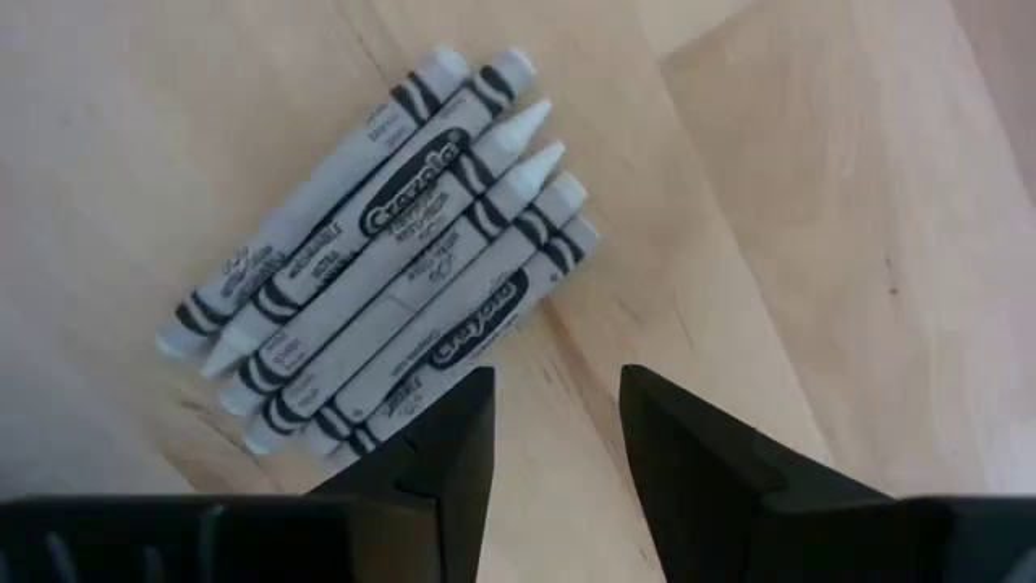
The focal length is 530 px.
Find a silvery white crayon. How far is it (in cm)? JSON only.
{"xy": [358, 399], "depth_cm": 11.2}
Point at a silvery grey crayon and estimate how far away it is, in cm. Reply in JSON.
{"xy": [450, 358], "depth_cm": 11.4}
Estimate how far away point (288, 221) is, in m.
0.103
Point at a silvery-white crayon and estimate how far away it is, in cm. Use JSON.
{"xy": [206, 308], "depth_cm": 10.4}
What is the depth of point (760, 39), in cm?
11.6
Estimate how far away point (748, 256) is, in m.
0.128
